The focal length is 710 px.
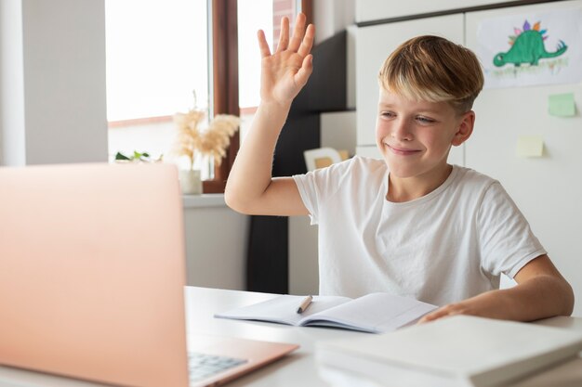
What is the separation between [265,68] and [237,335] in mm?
584

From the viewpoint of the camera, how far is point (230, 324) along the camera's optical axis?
1.07 meters

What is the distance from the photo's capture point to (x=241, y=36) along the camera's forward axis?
12.0ft

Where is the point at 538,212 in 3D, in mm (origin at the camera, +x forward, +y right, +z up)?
(2654, 928, -73)

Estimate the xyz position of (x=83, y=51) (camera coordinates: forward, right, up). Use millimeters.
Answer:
(2430, -712, 488)

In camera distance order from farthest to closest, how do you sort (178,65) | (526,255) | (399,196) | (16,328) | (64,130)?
1. (178,65)
2. (64,130)
3. (399,196)
4. (526,255)
5. (16,328)

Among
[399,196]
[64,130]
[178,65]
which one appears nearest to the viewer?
[399,196]

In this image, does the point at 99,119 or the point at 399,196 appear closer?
the point at 399,196

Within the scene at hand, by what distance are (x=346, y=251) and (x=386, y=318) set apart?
1.54 ft

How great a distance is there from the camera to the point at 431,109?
133 cm

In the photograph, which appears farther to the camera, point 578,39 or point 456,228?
point 578,39

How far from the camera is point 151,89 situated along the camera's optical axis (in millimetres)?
3133

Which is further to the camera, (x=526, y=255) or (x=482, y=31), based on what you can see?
(x=482, y=31)

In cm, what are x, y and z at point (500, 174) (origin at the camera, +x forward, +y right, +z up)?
(271, 80, 7)

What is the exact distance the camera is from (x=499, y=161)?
8.89 ft

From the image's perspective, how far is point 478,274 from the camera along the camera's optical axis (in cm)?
138

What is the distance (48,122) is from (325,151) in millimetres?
1360

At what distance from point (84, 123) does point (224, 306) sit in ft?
4.57

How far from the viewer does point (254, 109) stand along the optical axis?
11.9 ft

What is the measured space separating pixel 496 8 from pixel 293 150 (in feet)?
3.95

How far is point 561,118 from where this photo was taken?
8.48 ft

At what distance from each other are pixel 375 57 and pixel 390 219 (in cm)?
165

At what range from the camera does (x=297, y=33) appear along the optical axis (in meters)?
1.38
